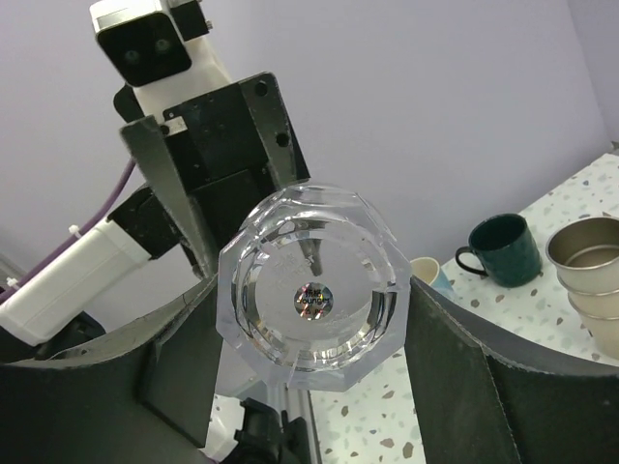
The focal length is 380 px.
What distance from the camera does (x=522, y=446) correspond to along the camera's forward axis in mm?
64

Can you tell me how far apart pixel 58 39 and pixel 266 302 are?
62.3 cm

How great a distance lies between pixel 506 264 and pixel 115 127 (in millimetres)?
637

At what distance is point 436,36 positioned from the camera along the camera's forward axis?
0.619 m

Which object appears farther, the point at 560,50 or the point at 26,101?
the point at 560,50

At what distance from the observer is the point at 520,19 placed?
0.626m

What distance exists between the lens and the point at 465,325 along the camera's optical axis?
92 mm

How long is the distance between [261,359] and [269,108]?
0.484 ft

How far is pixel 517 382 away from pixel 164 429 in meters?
0.073

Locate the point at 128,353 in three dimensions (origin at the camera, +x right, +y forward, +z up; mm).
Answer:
(-36, 72, -22)

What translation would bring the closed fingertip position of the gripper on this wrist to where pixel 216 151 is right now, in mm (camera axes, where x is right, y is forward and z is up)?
(-60, 81, 70)

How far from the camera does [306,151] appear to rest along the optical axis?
2.174ft

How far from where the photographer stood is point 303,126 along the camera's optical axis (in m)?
0.645

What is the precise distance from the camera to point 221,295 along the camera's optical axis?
0.128 meters

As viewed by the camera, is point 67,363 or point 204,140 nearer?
point 67,363

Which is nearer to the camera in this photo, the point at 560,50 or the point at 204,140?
the point at 204,140

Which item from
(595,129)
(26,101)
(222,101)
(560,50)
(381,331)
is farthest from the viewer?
(595,129)

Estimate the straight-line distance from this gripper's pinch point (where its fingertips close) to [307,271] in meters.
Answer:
0.028

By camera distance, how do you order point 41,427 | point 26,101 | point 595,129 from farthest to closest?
point 595,129 → point 26,101 → point 41,427

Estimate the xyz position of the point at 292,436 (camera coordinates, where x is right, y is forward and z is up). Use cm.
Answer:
(-4.0, 61.4, -32.3)

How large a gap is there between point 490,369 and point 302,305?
0.219 feet

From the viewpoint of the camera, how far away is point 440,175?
71.3cm

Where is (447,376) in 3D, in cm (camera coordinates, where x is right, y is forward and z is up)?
(3.2, 9.2, -3.4)

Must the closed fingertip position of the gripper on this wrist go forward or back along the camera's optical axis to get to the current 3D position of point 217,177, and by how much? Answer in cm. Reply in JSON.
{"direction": "forward", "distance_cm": 8.4}

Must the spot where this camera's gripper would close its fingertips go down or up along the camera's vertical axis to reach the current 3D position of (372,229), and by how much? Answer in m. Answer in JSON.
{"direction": "up", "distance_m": 0.021}

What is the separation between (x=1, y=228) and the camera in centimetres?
61.9

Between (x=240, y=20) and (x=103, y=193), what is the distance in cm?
35.4
